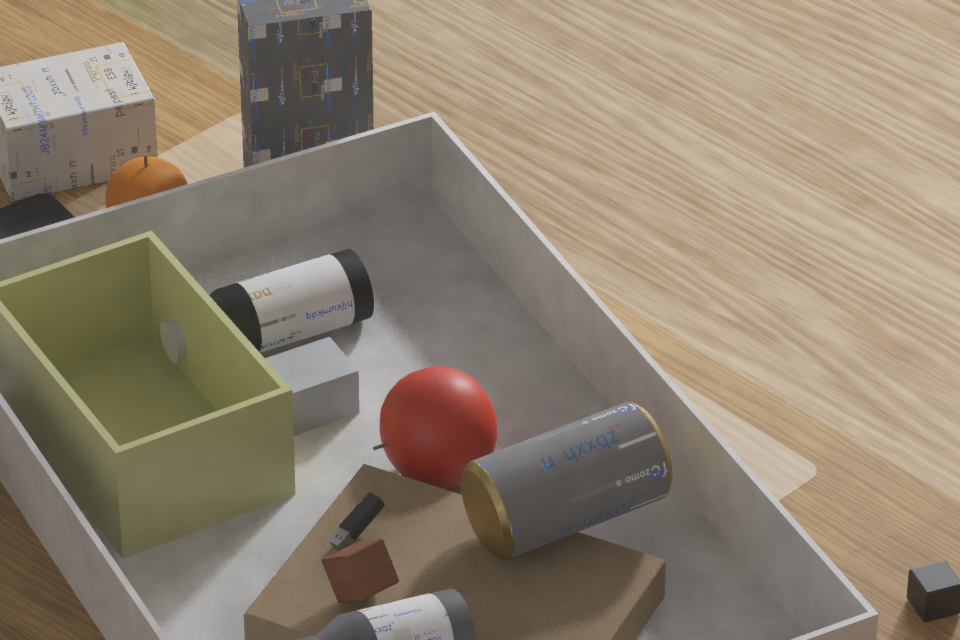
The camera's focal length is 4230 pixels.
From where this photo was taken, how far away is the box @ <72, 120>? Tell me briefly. 3.02 m from the camera.
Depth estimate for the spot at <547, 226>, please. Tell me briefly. About 4.59 m from the camera.
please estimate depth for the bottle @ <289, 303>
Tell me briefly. Its depth is about 2.88 m.
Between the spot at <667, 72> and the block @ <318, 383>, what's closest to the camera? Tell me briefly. Looks like the block @ <318, 383>.
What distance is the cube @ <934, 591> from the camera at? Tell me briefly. Approximately 2.68 m.
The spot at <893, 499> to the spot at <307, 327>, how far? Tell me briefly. Around 0.42 m, point to point.
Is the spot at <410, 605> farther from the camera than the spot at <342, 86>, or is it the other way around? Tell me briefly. The spot at <342, 86> is deeper.
